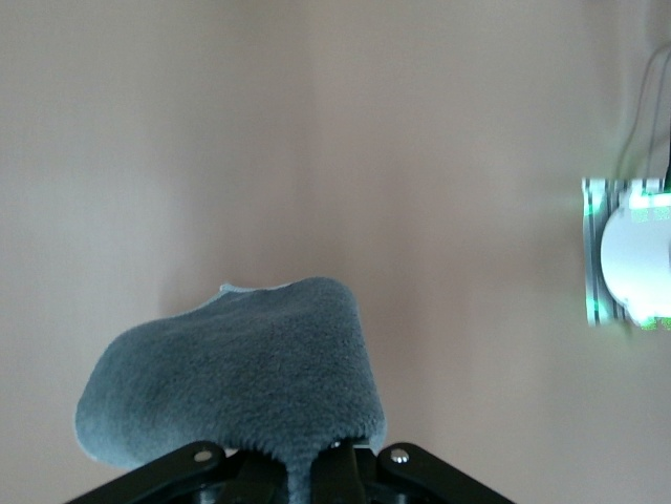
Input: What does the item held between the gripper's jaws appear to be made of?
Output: Soft, fuzzy fabric
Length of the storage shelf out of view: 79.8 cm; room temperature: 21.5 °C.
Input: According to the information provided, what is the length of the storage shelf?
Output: 79.8 cm
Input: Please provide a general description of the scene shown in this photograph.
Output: A black gripper at the bottom of the view holds a folded, fuzzy blue-grey cloth against a plain, pale beige background. At the right edge there is a bright, overexposed white rounded object with a greenish glow and a striped, metallic-looking part beside it. Thin dark lines resembling cables extend above it.
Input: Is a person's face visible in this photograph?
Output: No, no face is visible.
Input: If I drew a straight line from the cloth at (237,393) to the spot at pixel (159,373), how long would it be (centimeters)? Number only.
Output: 4.8
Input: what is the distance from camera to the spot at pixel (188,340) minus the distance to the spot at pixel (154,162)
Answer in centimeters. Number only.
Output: -20.1
